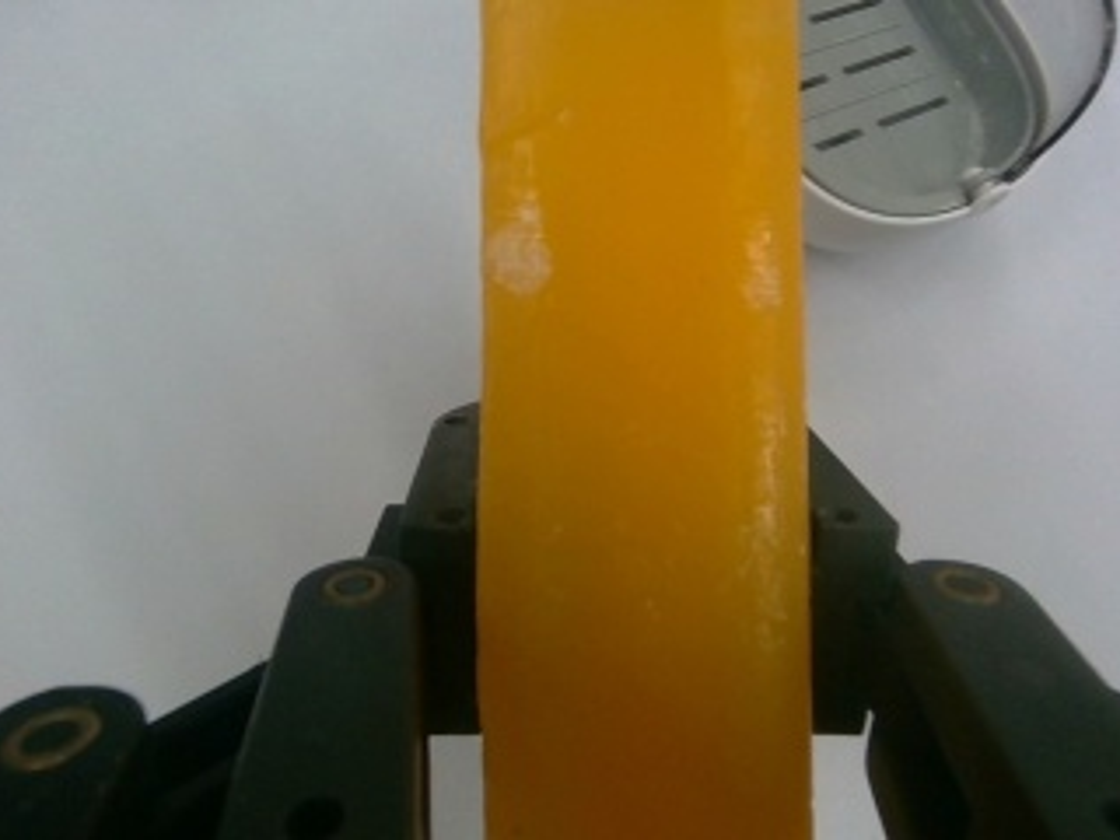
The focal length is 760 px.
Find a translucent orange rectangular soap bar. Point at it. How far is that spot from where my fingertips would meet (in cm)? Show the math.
Where the fingertips would meet: at (608, 463), depth ≈ 11.2 cm
Translucent orange rectangular soap bar: at (645, 691), depth ≈ 6.8 cm
Ahead = object depth - fingertip depth = 6.8 - 11.2 = -4.4 cm
Right of the fingertips ≈ 0.0 cm
Down from the fingertips ≈ 1.8 cm
Total distance = √(ahead² + right² + down²) = √((-4.4)² + 0.0² + 1.8²) = 4.8 cm
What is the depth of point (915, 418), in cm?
21.1
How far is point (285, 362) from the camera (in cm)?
21.7
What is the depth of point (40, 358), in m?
0.218
